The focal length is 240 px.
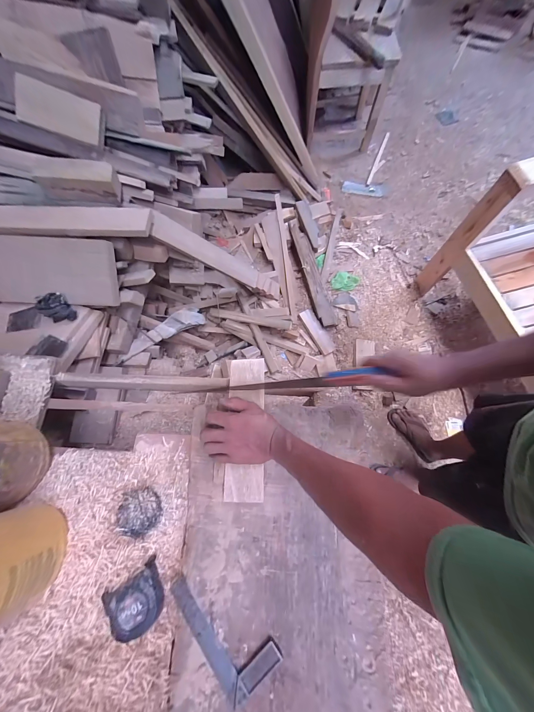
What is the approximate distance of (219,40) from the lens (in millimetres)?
994

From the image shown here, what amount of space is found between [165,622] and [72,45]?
1436 millimetres

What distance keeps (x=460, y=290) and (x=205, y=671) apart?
180.0cm

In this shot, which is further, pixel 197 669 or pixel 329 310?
pixel 329 310

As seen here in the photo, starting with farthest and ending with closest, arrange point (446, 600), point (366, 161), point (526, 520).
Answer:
1. point (366, 161)
2. point (526, 520)
3. point (446, 600)

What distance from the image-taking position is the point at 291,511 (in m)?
0.452

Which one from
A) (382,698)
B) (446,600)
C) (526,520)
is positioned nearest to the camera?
(446,600)

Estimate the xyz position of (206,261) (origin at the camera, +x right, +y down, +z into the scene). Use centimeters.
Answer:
(-24.2, -37.5, 95.3)

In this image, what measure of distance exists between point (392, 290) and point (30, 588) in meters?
1.686

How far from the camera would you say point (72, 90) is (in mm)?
701

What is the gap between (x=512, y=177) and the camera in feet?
2.640

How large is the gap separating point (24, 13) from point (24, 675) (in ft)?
4.921

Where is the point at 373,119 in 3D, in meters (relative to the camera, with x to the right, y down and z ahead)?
(0.817, -1.819, 1.842)

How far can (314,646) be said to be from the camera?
390mm

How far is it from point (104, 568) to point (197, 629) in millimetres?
194

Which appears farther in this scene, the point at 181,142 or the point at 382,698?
the point at 181,142

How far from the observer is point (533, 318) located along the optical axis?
908 mm

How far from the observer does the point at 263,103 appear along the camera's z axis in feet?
3.719

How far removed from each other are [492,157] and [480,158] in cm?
8.0

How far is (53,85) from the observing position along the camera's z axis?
0.684 m

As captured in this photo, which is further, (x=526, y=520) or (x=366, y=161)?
(x=366, y=161)

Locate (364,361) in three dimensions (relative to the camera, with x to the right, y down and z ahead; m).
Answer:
(0.170, 0.010, 0.417)

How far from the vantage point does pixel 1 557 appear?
0.338 meters
